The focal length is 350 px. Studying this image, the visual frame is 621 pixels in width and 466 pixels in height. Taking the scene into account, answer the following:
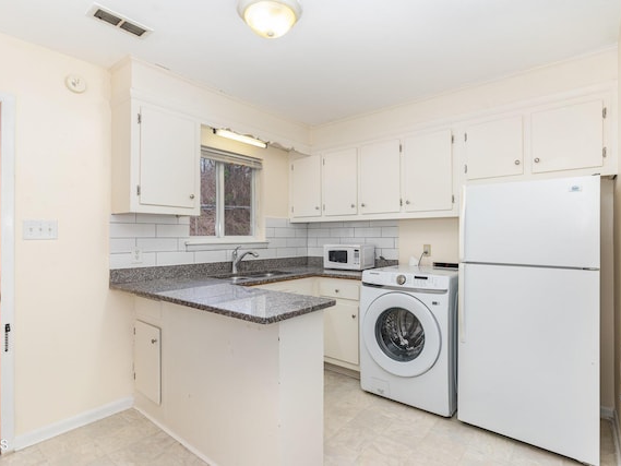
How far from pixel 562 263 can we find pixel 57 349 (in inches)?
118

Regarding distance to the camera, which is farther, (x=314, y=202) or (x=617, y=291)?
(x=314, y=202)

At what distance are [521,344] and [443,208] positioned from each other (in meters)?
1.13

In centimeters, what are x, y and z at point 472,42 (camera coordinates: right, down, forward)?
(95, -112, 202)

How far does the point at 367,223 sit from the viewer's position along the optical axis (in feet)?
11.4

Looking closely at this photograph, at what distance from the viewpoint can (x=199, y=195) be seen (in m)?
2.62

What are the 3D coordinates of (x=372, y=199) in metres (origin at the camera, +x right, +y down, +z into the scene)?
(0.57, -0.31, 3.15)

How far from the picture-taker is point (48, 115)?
217 centimetres

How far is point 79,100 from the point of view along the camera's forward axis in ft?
7.52

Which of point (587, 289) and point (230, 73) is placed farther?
point (230, 73)

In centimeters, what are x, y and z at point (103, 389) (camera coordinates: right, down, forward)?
(-140, 106, 240)

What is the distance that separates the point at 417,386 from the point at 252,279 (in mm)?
1399

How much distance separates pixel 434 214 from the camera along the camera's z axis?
9.09 feet

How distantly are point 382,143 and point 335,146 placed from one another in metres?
0.52

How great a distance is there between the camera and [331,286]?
10.2 ft

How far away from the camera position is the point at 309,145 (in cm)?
363

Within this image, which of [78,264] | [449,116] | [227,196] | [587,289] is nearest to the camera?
[587,289]

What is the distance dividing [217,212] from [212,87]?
3.57ft

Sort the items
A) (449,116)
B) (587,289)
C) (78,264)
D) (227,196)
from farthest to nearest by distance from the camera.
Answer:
(227,196) > (449,116) > (78,264) > (587,289)

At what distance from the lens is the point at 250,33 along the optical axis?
6.45 ft

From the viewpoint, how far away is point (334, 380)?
297 centimetres

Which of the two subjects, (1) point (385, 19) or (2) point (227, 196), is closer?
(1) point (385, 19)

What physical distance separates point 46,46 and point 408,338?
3018 millimetres
